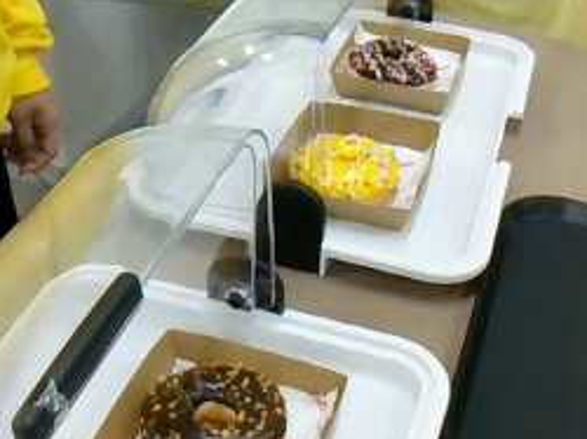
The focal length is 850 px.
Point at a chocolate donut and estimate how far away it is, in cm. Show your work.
Pixel: (210, 419)
Opposite edges: (142, 426), (285, 426)
Span in pixels = 285 - 142 = 143 px
Actual span ≈ 8.9 cm
Depth = focal length * actual span / span in pixels = 850 * 8.9 / 143 = 52.9 cm
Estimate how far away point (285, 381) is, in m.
0.566
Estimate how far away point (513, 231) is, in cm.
69.8
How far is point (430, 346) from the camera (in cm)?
60.7
